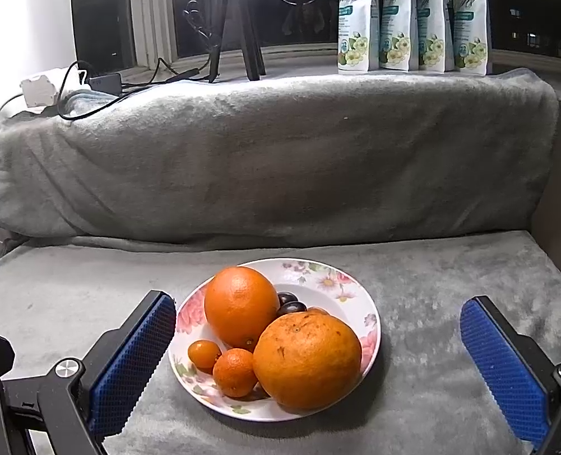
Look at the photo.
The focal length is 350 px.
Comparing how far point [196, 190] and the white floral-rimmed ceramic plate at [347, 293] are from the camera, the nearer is the white floral-rimmed ceramic plate at [347, 293].
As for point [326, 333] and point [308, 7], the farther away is point [308, 7].
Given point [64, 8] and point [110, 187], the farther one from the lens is point [64, 8].
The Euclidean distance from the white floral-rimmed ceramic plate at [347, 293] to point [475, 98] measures 24.7 cm.
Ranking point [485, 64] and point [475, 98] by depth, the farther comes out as point [485, 64].
